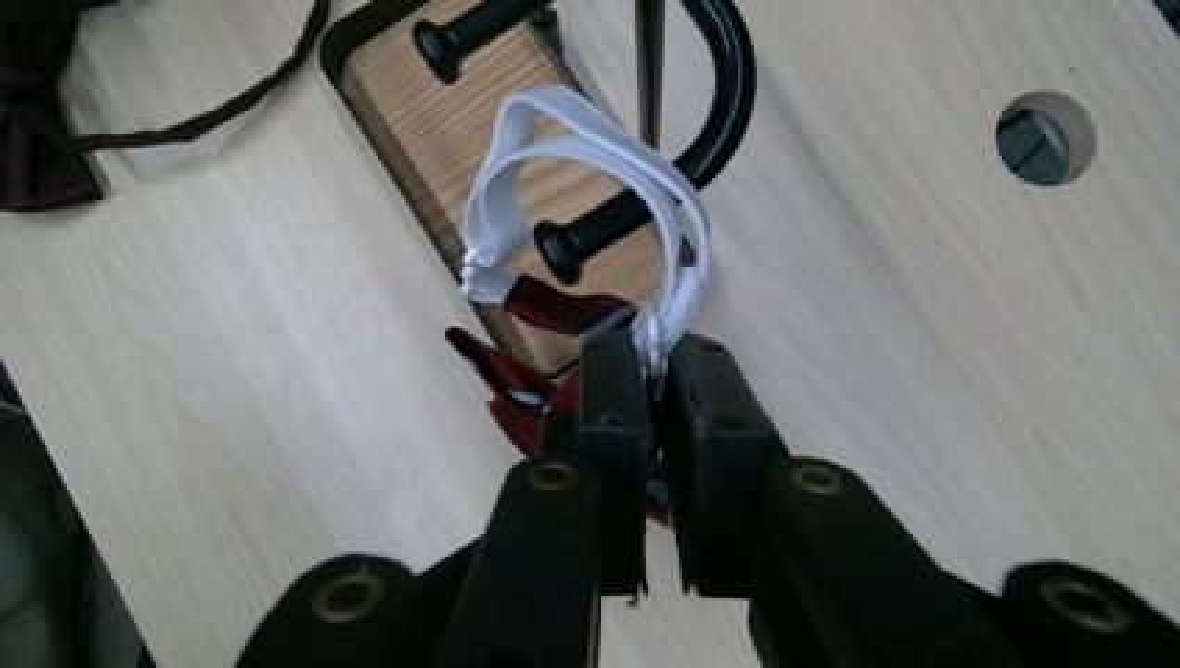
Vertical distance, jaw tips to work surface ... 188 mm.
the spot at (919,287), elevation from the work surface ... 0 mm.
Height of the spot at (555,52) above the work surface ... 15 mm.
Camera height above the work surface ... 301 mm.
